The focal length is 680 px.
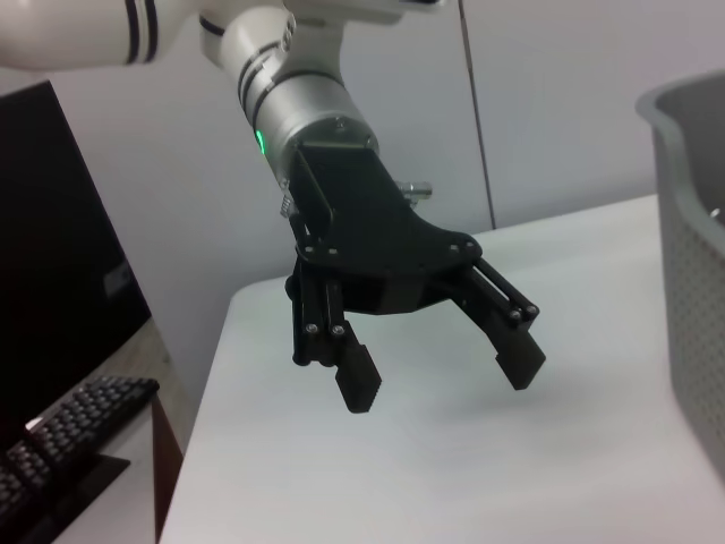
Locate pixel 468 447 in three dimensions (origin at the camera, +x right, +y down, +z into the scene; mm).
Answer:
(63, 109, 439)

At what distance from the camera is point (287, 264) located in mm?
760

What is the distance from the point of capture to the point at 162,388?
6.290 feet

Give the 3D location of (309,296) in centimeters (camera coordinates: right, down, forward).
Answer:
(-2.7, 0.9, 30.8)

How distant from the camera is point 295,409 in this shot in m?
0.519

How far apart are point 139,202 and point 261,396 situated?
298mm

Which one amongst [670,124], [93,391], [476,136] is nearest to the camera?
[670,124]

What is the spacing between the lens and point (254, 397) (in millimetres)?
545

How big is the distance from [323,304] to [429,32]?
16.49 inches

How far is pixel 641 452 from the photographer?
0.401 metres

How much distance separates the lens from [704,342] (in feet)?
1.139

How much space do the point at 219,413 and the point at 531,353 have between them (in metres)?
0.293

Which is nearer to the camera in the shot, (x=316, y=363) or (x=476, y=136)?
(x=316, y=363)

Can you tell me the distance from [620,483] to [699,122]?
209 millimetres

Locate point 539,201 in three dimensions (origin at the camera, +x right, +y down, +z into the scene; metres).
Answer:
(0.180, -0.080, 0.726)

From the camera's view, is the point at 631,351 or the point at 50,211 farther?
the point at 50,211

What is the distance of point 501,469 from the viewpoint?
416 millimetres

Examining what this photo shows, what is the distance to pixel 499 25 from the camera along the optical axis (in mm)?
640

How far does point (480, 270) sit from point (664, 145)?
0.105 m

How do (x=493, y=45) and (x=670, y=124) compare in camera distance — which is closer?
(x=670, y=124)

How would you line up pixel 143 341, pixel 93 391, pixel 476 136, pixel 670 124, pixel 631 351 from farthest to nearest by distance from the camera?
pixel 143 341 → pixel 93 391 → pixel 476 136 → pixel 631 351 → pixel 670 124

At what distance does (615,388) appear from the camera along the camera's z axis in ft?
1.492

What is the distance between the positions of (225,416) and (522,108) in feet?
1.330
